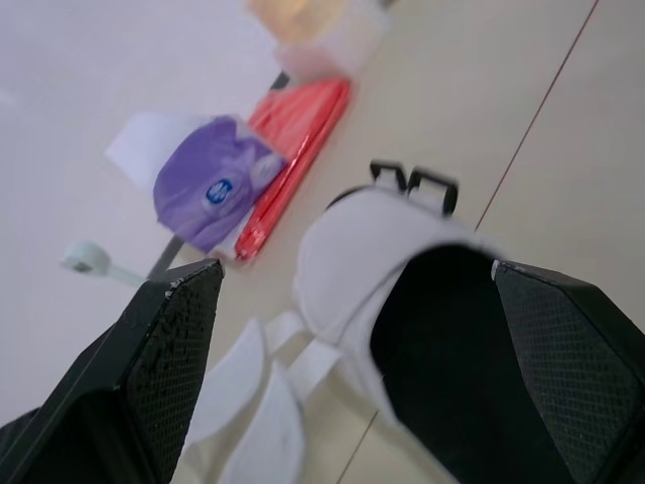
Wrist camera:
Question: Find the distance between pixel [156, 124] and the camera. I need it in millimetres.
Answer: About 407 millimetres.

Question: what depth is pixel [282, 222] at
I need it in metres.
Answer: The camera is 0.393 metres from pixel [282, 222].

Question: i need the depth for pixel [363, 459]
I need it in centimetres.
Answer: Depth: 19.5 centimetres.

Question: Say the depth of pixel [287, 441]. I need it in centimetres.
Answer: Pixel [287, 441] sits about 23.2 centimetres away.

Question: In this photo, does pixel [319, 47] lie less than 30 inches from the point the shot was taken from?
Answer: yes

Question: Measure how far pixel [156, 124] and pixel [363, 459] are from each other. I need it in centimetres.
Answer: Just about 36.7 centimetres.

